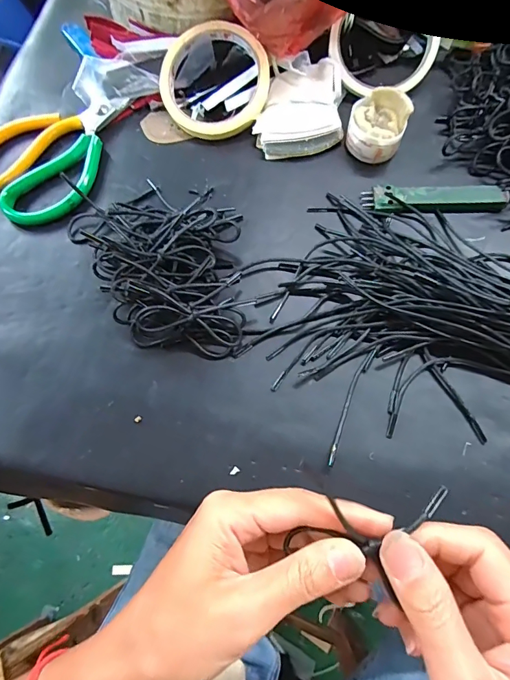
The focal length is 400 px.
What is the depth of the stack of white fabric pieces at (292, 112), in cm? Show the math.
Opposite edges: (301, 52), (301, 157)
Actual size ≈ 8.9 cm
Apparent size = 157 - 52 = 105 px
Distance = focal length × actual size / apparent size = 400 × 8.9 / 105 = 33.9 cm
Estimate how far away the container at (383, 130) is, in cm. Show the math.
Opposite edges: (392, 87), (362, 162)
Actual size ≈ 6.5 cm
Apparent size = √((392 - 362)² + (162 - 87)²) = 81 px
Distance = focal length × actual size / apparent size = 400 × 6.5 / 81 = 32.1 cm
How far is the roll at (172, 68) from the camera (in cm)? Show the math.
Opposite edges: (214, 20), (214, 140)
Actual size ≈ 10.3 cm
Apparent size = 140 - 20 = 120 px
Distance = focal length × actual size / apparent size = 400 × 10.3 / 120 = 34.3 cm
